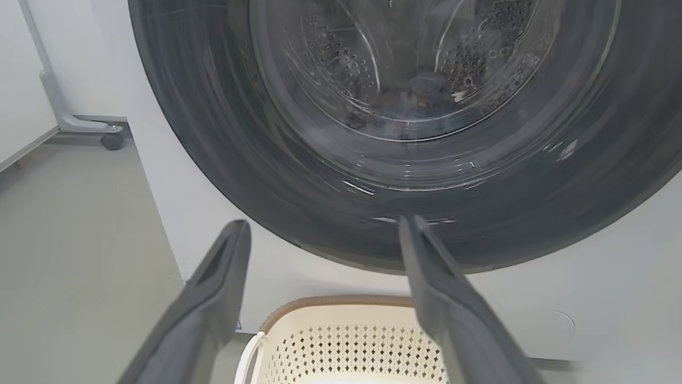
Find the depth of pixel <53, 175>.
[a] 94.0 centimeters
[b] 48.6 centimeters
a

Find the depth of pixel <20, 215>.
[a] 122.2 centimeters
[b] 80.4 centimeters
b

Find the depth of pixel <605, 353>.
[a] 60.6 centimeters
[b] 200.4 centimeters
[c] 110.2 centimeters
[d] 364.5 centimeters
a

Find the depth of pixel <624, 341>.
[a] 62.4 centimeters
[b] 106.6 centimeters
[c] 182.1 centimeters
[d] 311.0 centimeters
a

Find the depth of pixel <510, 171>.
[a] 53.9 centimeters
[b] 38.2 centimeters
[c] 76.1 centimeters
b

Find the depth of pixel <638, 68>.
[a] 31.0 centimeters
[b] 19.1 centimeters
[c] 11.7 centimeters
a

